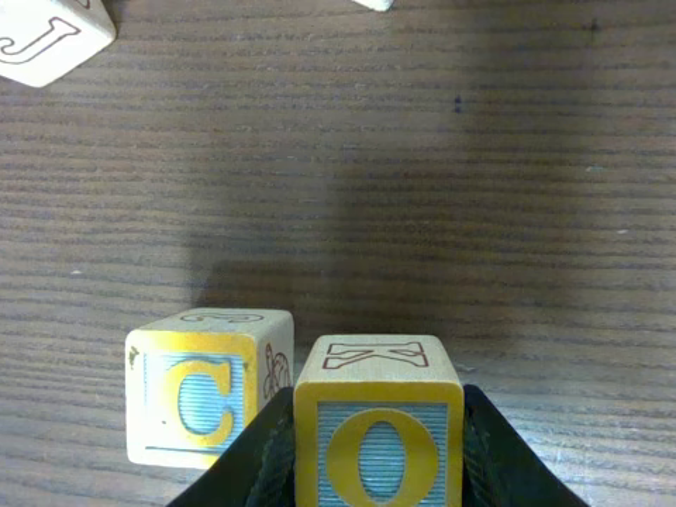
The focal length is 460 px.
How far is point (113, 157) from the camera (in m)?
0.128
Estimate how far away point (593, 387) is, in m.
0.119
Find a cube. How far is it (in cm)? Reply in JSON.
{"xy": [380, 389], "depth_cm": 7.7}
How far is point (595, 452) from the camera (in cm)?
12.0
